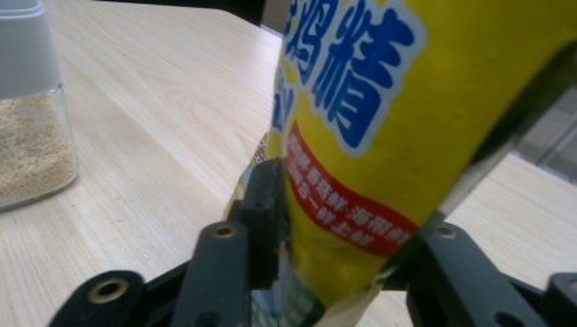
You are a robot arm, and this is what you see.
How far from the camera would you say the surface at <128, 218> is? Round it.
It's about 18 cm away.

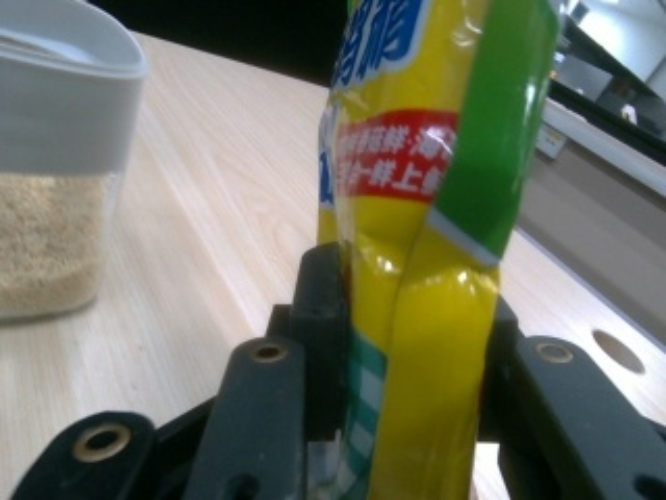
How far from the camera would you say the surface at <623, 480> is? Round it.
It's about 5 cm away.

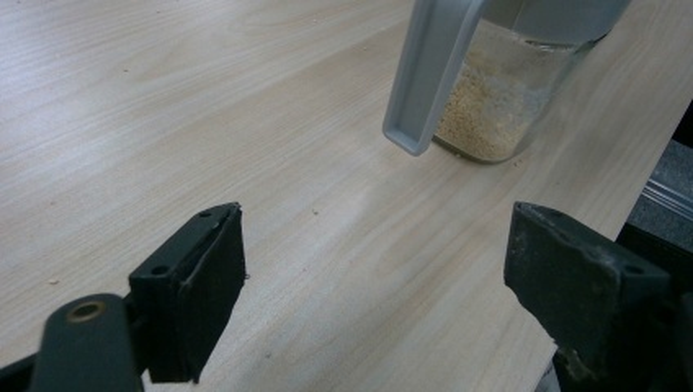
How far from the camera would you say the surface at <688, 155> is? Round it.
It's about 121 cm away.

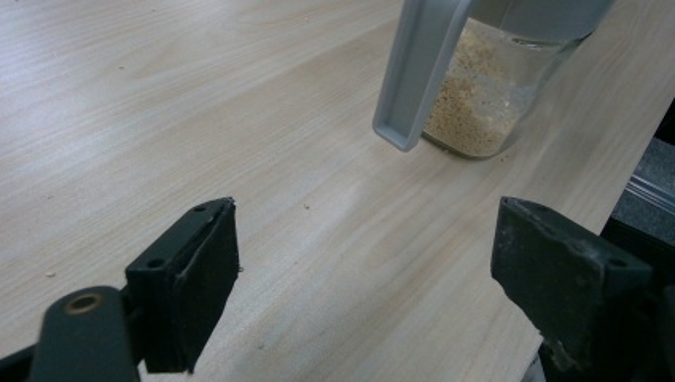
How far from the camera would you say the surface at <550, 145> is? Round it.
It's about 20 cm away.

